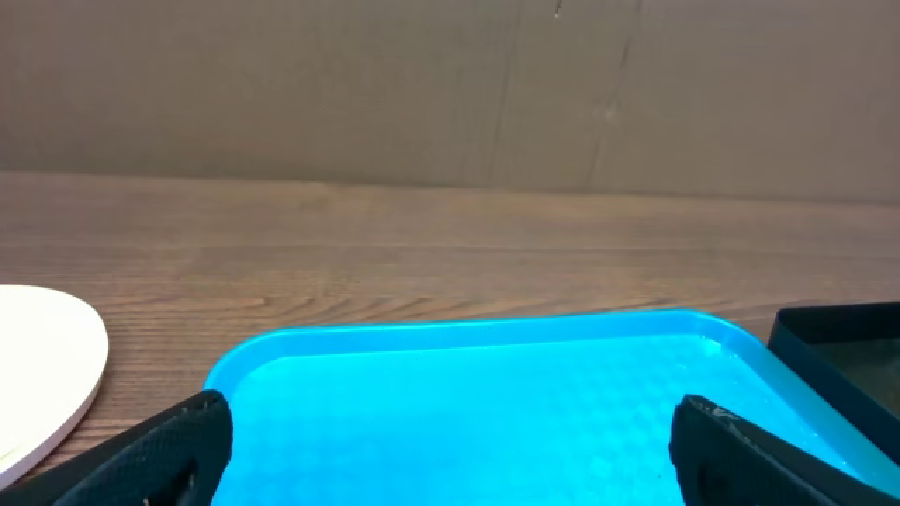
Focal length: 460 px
In the approach direction, what's the distance between the fingertips and the black tray near (844, 345)? -> about 24.5 cm
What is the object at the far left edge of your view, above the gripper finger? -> A round, cream-white plate
Would lining up on the black tray near (844, 345) mean heading right? True or false? -> true
What's the approach-axis offset to the plates near (42, 367) from the fingertips? -> about 15.1 cm
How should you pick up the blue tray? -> Grip it firmly by its raised rim and keep it level as you lift.
Do I correct left or right to get aligned with the plates near (42, 367)? -> left
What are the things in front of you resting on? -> They are resting on a brown wood-grain surface.
